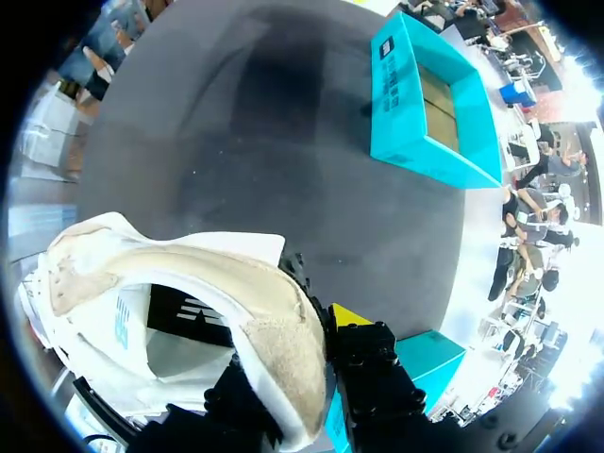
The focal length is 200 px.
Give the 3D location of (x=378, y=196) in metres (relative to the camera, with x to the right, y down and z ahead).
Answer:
(0.120, -0.067, 0.360)

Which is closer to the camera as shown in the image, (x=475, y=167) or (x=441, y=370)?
(x=475, y=167)

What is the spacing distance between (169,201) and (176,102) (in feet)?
0.62

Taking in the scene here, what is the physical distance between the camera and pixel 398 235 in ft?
1.25

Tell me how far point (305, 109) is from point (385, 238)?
0.29 m

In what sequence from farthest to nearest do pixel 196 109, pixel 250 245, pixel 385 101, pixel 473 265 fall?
1. pixel 473 265
2. pixel 385 101
3. pixel 196 109
4. pixel 250 245

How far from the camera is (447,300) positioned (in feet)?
1.52

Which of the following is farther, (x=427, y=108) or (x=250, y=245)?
(x=427, y=108)

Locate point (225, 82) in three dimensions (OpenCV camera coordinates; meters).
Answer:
(-0.166, -0.273, 0.258)

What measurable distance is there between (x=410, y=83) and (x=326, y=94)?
0.16m

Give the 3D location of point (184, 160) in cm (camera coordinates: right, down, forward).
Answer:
(-21.6, -11.7, 26.0)

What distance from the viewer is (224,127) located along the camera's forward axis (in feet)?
0.89

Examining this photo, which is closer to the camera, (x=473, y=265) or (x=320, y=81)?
(x=320, y=81)

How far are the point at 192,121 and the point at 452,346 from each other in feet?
2.45

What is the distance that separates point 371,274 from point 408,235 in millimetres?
116

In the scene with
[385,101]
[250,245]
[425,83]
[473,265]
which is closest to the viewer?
[250,245]

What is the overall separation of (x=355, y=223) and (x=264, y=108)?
0.858 ft

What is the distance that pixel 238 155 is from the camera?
0.935 ft

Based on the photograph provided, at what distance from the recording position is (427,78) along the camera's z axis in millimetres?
367

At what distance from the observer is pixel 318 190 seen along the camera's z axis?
0.33 m

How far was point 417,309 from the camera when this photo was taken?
1.395 ft

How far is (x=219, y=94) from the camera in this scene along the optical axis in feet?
0.85

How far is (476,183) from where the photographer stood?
0.33 m
